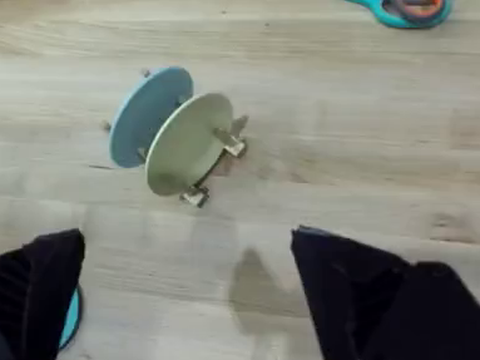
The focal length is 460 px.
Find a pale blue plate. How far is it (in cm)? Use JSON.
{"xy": [148, 111], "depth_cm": 42.5}
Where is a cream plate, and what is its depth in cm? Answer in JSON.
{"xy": [188, 143], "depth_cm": 43.9}
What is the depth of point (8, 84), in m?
0.582
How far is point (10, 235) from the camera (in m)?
0.547
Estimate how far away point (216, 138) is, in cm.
47.3
